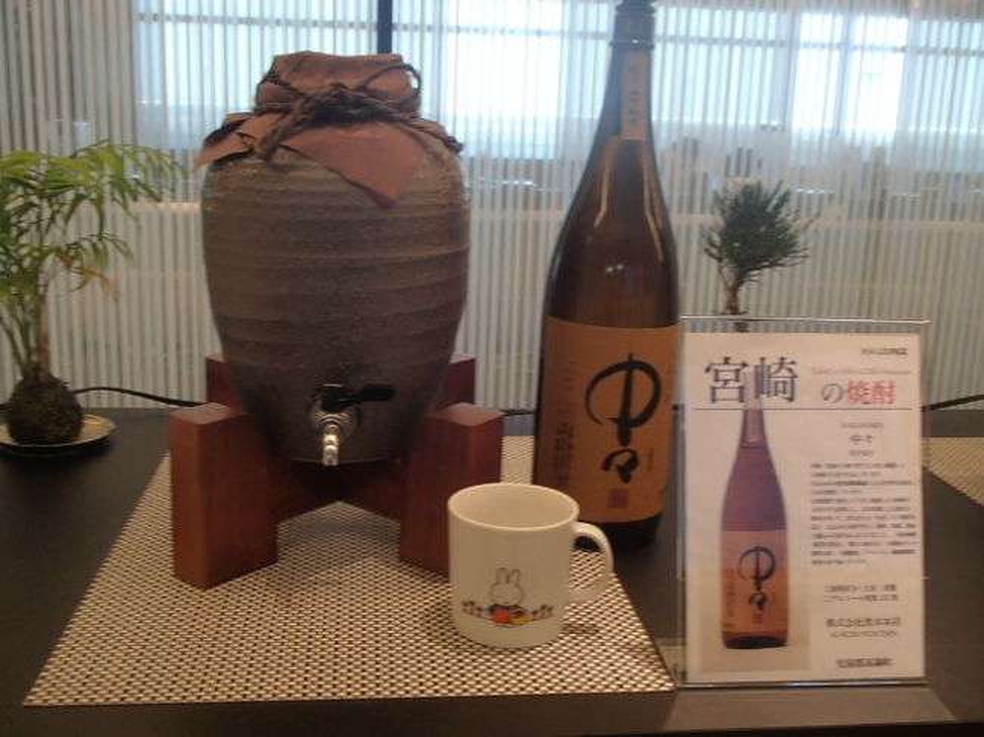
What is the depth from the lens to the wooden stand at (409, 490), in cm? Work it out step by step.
Edge pixels: (169, 471), (502, 471)
True span across the line of sight ≈ 25.9 cm
Apparent span = 502 - 169 = 333 px
Focal length ≈ 1080 px
Depth = focal length × true span / apparent span = 1080 × 25.9 / 333 = 84.0 cm
